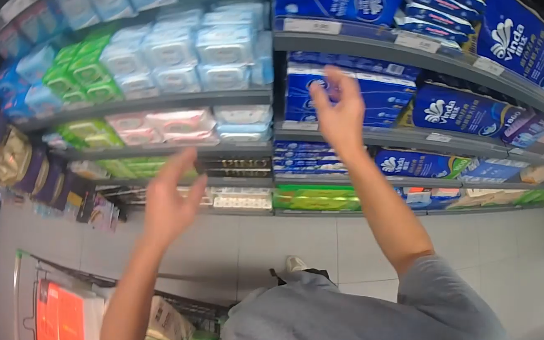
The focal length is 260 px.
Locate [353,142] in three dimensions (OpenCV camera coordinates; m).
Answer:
(0.122, -0.042, 0.370)

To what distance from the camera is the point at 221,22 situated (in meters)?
0.469

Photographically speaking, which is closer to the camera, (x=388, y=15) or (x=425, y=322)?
(x=425, y=322)

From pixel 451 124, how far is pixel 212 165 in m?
0.909

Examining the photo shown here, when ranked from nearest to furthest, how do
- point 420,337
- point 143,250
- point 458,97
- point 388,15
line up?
point 420,337, point 143,250, point 388,15, point 458,97

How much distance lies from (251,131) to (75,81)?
52.8cm

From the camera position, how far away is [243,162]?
3.341ft

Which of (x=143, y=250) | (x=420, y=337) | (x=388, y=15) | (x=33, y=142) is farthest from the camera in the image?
(x=33, y=142)

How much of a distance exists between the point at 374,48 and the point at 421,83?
214 mm

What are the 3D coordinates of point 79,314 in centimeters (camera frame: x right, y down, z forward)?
(-53.2, 39.0, 47.4)

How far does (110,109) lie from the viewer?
0.634 metres

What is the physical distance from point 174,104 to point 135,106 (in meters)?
0.123

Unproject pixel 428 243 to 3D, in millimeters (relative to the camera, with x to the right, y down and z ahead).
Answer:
(255, 113, 348)

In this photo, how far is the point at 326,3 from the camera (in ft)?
1.157

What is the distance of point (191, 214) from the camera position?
1.100 ft

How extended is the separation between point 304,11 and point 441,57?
313 millimetres

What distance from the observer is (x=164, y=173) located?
1.068 feet

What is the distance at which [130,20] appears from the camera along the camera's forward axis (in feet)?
1.668

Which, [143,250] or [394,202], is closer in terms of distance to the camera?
[143,250]

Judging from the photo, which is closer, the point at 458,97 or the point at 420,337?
the point at 420,337

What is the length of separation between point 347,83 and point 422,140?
58.4 centimetres

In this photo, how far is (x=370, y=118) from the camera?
68.7 centimetres

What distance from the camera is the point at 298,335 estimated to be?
0.274 meters
